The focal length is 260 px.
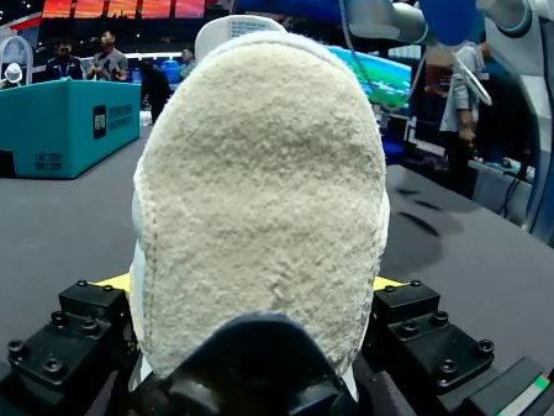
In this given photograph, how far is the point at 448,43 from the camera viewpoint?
212 mm

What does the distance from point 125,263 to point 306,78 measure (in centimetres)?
16.9

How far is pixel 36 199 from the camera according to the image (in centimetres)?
21.1

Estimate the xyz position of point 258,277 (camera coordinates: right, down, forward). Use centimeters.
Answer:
(-0.4, 1.4, 5.2)

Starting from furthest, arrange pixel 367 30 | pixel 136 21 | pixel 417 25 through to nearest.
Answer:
pixel 136 21 > pixel 417 25 > pixel 367 30

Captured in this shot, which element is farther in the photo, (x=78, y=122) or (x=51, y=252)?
(x=78, y=122)

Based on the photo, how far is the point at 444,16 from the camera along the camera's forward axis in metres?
0.192

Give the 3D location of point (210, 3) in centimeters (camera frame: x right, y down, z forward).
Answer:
(-133.0, -417.6, 402.5)

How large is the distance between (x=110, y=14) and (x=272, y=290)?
636.9cm

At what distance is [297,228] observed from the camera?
2.10 inches

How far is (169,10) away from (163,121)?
5961 mm

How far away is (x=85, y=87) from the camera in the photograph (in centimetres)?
27.5

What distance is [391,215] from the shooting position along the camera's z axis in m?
0.280

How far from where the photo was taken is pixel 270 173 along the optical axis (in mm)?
53

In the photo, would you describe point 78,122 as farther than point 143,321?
Yes

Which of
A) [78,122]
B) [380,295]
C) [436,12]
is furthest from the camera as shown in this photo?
[78,122]

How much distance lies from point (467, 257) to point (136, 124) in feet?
2.230

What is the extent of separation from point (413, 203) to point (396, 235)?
0.115m

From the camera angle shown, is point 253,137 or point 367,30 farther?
point 367,30

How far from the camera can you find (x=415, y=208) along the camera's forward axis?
30.5 cm

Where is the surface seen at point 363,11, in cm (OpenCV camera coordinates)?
(17.3, -36.4, 37.3)

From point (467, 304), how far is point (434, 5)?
12.00 inches

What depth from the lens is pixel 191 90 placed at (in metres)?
0.049
